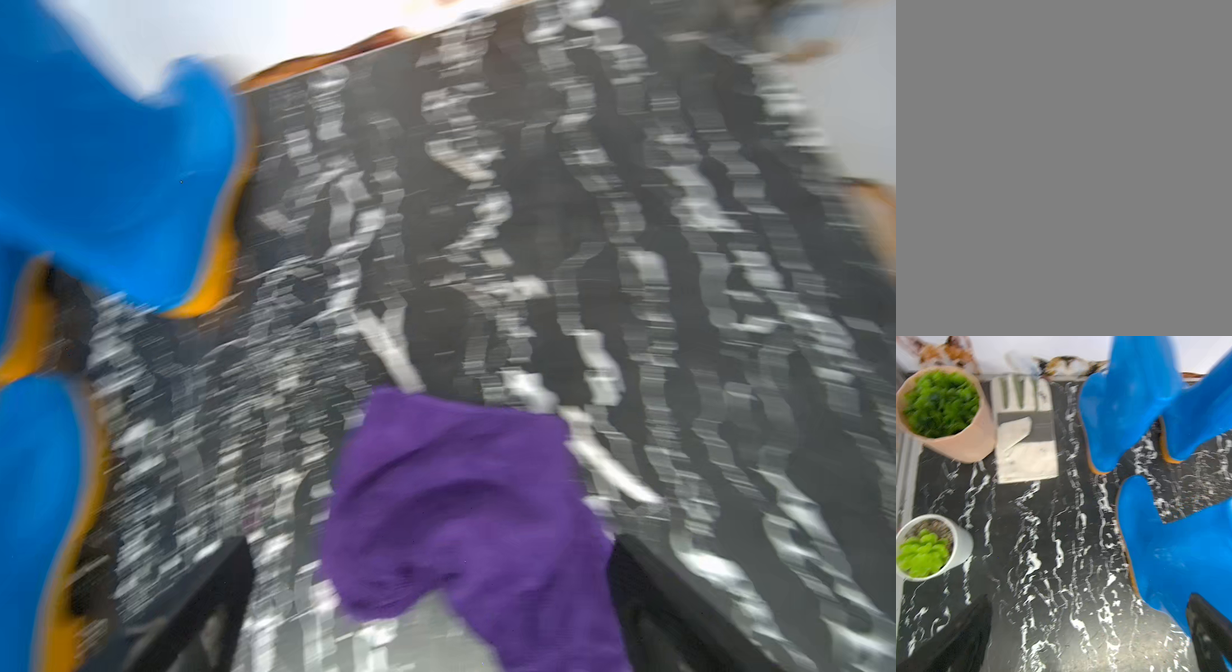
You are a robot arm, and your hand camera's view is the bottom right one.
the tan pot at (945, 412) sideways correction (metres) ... 0.241 to the left
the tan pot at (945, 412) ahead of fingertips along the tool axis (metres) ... 0.287
